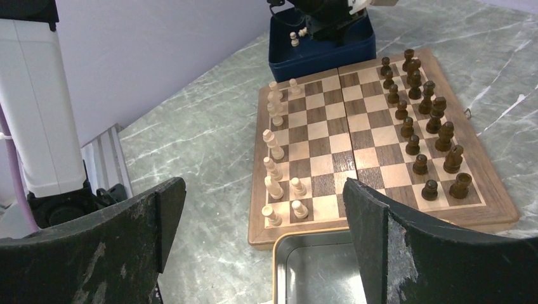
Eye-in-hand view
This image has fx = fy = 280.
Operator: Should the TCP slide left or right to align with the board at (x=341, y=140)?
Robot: right
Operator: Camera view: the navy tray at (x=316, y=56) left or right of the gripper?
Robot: right
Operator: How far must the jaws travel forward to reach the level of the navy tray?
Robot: about 13.2 in
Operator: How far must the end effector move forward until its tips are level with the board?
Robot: about 6.9 in
